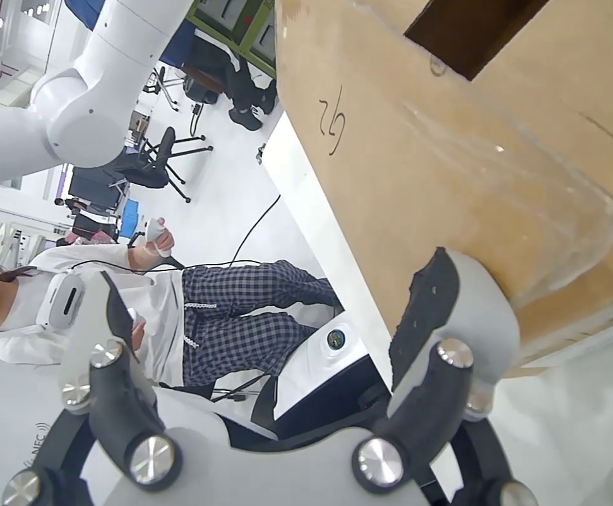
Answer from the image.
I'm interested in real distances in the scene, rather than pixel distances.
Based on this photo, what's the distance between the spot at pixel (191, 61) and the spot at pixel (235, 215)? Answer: about 96.5 centimetres
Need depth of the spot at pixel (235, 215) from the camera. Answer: about 210.6 centimetres
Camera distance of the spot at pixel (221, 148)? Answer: about 251.8 centimetres
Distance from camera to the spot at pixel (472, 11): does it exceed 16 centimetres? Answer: yes
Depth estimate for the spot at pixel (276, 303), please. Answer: about 90.5 centimetres
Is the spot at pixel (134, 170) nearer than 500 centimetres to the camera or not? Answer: yes
